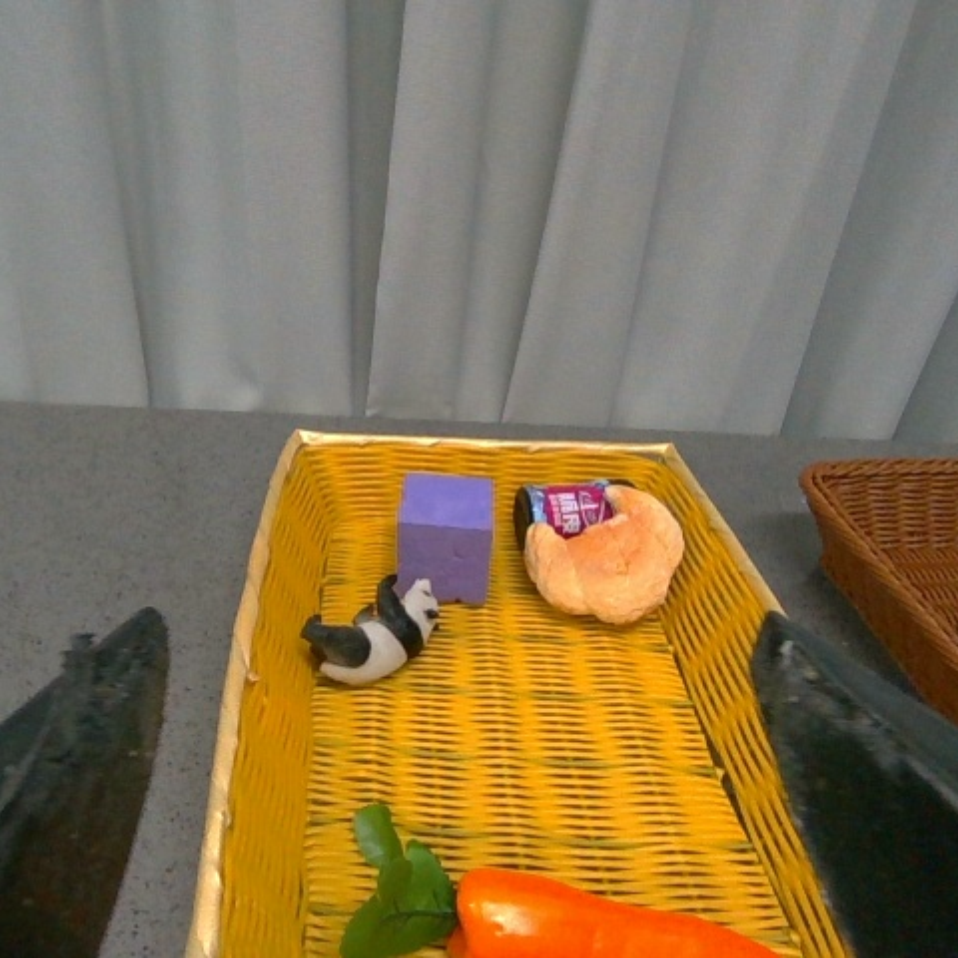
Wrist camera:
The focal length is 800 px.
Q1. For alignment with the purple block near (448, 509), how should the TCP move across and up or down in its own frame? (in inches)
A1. 1 to the right, then 7 down

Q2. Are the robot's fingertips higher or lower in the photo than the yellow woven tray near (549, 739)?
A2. higher

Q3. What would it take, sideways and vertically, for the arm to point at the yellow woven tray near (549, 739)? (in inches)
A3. 3 to the right, then 10 down

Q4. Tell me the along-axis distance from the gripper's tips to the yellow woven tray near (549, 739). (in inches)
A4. 9

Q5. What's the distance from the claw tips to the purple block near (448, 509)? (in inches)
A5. 15

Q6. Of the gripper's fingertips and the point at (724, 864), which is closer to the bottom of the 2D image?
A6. the point at (724, 864)

